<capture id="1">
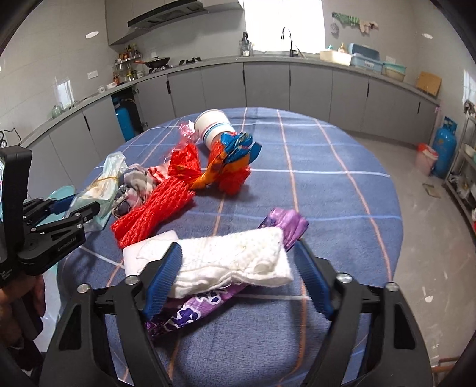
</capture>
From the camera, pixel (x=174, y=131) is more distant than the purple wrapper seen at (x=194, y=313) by 0.33m.
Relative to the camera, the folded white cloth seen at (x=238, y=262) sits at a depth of 0.11m.
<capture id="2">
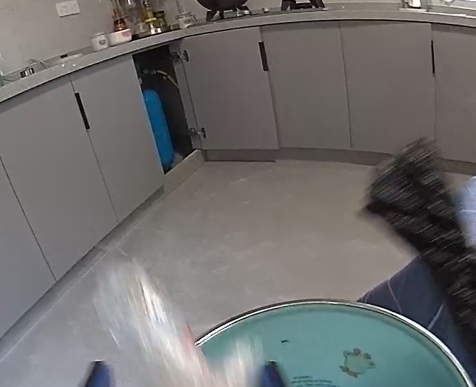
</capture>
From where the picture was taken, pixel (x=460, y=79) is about 1.53m away.
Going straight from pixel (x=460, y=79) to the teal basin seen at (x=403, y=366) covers 1.71m.
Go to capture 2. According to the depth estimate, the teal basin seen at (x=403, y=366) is 0.25m from the camera.
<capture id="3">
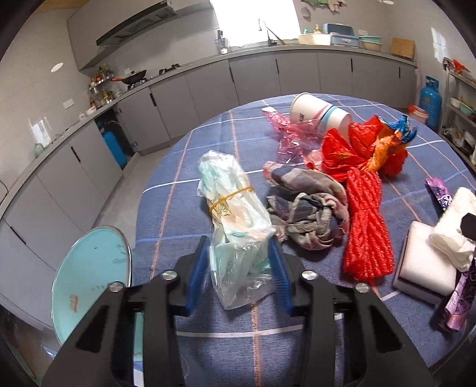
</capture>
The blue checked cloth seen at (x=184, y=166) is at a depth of 0.27m.
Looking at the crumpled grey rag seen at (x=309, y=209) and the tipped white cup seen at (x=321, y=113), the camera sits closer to the crumpled grey rag.
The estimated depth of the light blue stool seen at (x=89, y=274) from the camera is 0.25m.
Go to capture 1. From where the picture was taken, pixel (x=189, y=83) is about 1.59m away.
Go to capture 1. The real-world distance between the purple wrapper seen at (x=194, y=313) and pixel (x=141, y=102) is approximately 2.32m.
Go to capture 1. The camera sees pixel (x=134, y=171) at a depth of 0.23m.
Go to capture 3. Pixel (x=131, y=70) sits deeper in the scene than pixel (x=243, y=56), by 0.37m.
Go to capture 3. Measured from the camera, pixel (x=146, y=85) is 1.41m away.
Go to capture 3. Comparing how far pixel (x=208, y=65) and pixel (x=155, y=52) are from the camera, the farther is pixel (x=155, y=52).
